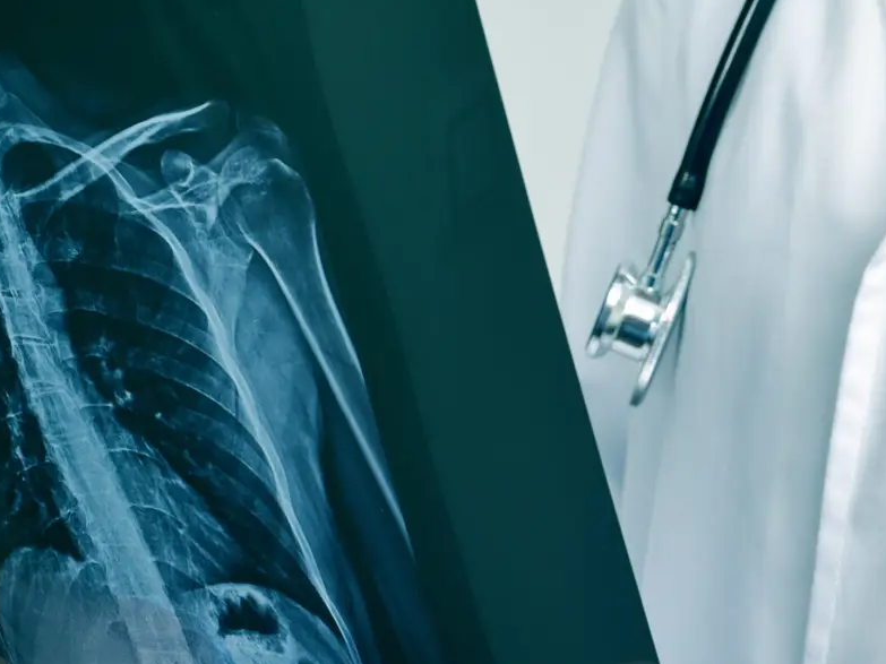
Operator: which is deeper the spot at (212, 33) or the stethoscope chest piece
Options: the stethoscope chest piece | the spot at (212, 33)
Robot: the stethoscope chest piece
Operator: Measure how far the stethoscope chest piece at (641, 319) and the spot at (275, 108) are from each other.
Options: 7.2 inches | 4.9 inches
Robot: 7.2 inches
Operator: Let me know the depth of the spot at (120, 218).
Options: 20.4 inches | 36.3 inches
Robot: 20.4 inches
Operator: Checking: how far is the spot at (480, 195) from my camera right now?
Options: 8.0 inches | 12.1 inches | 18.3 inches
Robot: 18.3 inches
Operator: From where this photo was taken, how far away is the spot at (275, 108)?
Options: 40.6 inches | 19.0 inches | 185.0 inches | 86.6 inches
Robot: 19.0 inches
